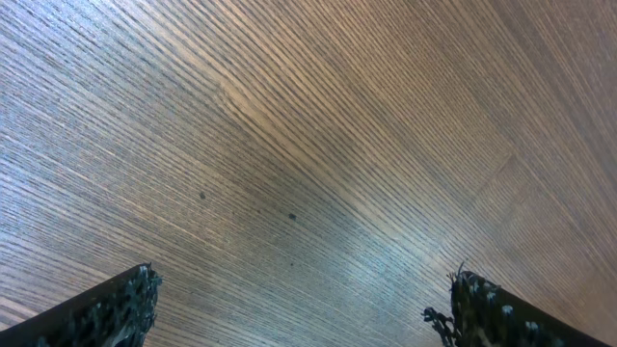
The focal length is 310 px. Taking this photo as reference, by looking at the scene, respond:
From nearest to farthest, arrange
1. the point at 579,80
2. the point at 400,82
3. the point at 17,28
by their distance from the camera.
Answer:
the point at 17,28 < the point at 400,82 < the point at 579,80

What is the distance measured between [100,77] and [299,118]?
85 mm

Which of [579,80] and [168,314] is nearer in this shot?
[168,314]

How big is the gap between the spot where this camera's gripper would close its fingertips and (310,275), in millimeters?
85

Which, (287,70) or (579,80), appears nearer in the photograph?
(287,70)

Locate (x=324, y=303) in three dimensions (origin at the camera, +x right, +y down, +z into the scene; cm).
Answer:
(0.9, 7.6, 18.5)

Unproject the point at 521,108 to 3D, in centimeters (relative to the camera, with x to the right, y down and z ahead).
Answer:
(13.6, -4.2, 19.9)

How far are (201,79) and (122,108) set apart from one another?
3.4 centimetres

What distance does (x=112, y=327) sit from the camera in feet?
0.25

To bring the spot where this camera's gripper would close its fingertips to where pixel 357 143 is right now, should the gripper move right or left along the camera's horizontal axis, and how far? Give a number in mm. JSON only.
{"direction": "right", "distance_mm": 26}

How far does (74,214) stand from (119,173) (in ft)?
0.08

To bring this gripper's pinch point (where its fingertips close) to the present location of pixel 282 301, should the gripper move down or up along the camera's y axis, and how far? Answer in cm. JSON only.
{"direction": "down", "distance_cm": 3.8}

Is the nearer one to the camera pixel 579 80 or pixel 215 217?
pixel 215 217

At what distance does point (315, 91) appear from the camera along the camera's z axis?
6.02 inches

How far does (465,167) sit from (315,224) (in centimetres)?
10.2

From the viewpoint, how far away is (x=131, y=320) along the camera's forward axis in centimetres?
8.3

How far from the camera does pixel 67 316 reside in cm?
6.2

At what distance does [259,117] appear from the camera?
0.15 metres

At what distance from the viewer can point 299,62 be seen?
14.7cm

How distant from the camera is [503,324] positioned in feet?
0.24

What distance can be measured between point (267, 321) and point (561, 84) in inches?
9.45

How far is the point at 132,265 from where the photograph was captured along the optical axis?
14.5cm

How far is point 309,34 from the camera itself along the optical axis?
0.15 meters

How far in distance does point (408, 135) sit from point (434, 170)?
3.0 cm

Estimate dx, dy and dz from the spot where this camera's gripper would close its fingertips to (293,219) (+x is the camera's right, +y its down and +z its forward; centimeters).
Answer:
(-0.7, -1.0, 7.0)

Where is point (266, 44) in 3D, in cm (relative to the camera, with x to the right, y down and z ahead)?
(-1.9, -5.8, 14.1)

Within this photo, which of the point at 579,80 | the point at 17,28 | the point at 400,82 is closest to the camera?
the point at 17,28
